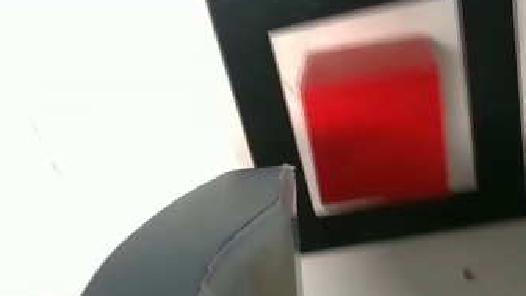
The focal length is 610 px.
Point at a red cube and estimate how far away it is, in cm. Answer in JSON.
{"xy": [373, 104], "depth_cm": 17.6}
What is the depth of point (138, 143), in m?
0.230
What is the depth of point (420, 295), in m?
0.253
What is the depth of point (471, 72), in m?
0.206
